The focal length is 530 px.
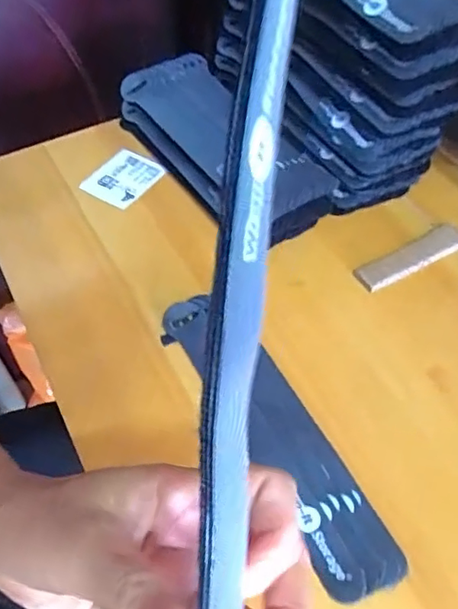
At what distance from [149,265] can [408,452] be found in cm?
21.1

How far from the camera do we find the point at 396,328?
36.4 centimetres

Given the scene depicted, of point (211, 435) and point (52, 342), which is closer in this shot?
point (211, 435)

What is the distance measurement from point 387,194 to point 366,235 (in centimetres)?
3.6

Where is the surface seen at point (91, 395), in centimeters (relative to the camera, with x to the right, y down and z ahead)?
(-8.8, 6.0, 31.9)

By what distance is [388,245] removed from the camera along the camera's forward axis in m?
0.409

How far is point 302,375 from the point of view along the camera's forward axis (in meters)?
0.332

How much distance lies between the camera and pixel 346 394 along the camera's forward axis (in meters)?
0.328

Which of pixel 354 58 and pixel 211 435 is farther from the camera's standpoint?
pixel 354 58

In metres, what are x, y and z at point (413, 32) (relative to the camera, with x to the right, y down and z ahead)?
(0.101, -0.152, 0.349)

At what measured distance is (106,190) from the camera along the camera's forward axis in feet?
1.446

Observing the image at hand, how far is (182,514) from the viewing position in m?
0.181

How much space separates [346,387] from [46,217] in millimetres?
268

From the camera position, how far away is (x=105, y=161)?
0.468 meters

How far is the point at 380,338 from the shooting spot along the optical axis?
1.171ft

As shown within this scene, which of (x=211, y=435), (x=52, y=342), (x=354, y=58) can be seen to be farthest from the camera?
(x=354, y=58)

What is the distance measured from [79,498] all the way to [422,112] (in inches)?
13.00

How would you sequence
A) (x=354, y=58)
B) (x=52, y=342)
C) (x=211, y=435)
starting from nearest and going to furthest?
(x=211, y=435) → (x=52, y=342) → (x=354, y=58)

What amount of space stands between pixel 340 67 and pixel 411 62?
0.058 m

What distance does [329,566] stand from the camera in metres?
0.257

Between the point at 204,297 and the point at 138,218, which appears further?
the point at 138,218

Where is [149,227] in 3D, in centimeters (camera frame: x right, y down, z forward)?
(-6.5, -5.5, 41.6)

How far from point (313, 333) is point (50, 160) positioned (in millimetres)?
278
